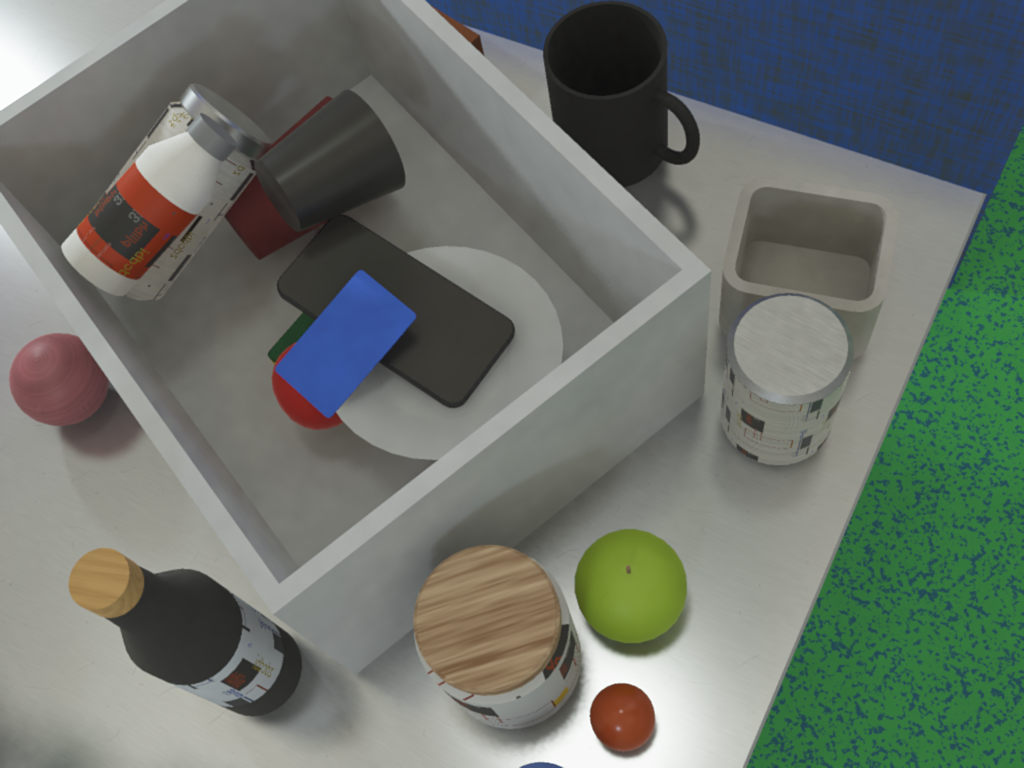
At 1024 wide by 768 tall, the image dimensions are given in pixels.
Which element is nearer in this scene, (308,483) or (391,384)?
(391,384)

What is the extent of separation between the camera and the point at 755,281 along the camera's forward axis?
82.3cm

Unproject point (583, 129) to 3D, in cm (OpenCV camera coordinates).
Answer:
(5.0, -17.9, 81.3)

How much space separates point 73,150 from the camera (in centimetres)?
80.5

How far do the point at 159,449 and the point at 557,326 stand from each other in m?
0.258

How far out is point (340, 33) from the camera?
89.0 centimetres

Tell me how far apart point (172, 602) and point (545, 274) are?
0.377 meters

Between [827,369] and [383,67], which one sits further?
[383,67]

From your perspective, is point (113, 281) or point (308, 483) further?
point (308, 483)

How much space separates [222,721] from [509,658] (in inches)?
9.29

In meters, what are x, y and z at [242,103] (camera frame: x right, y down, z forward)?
(-0.205, -0.213, 0.876)

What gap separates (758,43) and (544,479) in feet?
2.516

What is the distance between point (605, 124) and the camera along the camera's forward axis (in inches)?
31.57

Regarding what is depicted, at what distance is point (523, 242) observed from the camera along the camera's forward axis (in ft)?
2.824

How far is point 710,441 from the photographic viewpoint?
78.1 centimetres

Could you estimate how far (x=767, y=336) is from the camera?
687 millimetres

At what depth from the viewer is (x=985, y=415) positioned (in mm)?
1445
